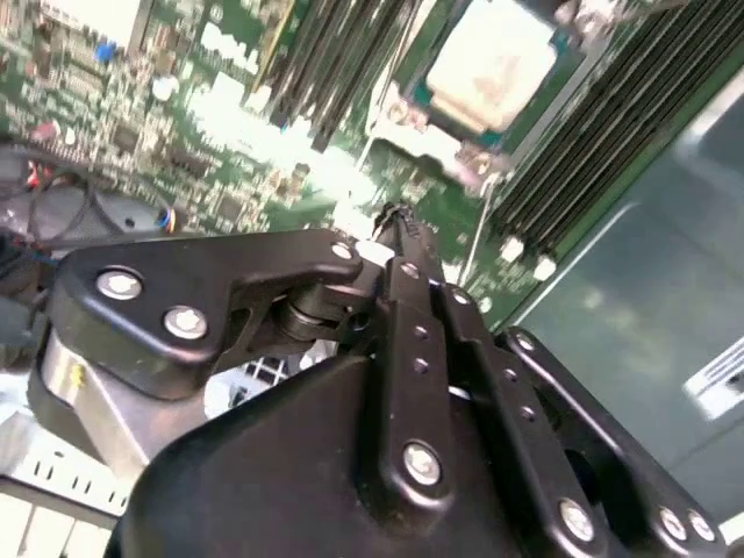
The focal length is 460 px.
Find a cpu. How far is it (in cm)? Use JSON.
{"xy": [494, 59], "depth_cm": 19.1}
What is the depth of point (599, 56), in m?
0.194
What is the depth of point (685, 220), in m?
0.185
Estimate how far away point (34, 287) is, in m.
0.193
